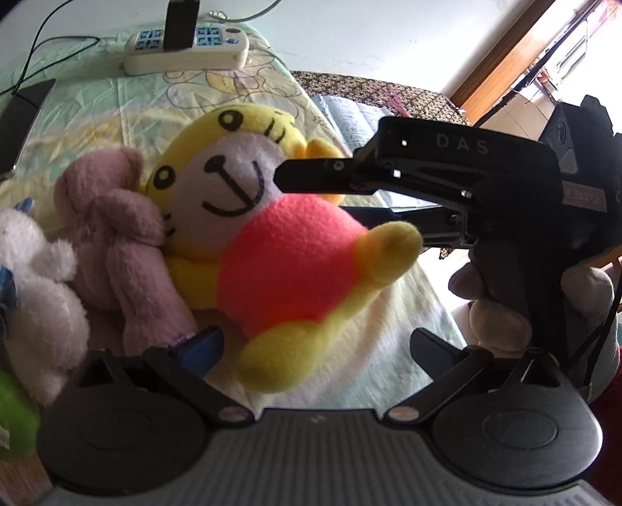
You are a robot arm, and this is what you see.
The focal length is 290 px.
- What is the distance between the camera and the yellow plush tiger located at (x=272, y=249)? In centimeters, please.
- 14.6 centimeters
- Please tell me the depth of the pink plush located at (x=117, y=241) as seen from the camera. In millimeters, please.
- 128 millimeters
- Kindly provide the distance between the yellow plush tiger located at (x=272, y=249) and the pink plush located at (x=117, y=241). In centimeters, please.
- 8.7 centimeters
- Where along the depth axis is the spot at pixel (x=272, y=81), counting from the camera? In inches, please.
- 12.8 inches
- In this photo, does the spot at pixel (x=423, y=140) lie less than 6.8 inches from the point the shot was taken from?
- Yes
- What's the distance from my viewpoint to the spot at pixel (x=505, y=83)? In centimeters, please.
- 91.7 centimeters
